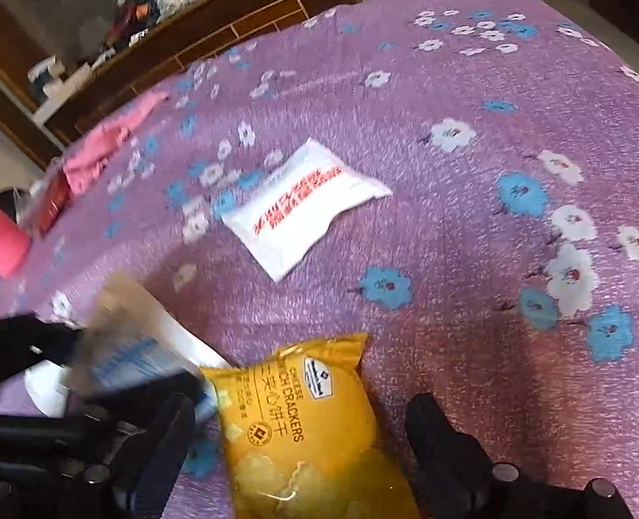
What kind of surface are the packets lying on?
They are lying on a purple cloth with a pattern of white and blue flowers.

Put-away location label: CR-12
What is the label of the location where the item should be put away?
The put-away location label is CR-12.

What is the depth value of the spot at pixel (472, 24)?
It's 28.4 cm away.

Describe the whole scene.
Several packets lie on a flowered purple cloth, including a yellow one of cheese sandwich crackers and a white one with red lettering. Black gripper parts reach in from the bottom of the view, and there is a pink cloth on the left. Brown furniture with some items on it is visible in the background.

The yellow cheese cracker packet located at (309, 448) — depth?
Close to 10.1 cm.

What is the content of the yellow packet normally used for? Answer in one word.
Eating

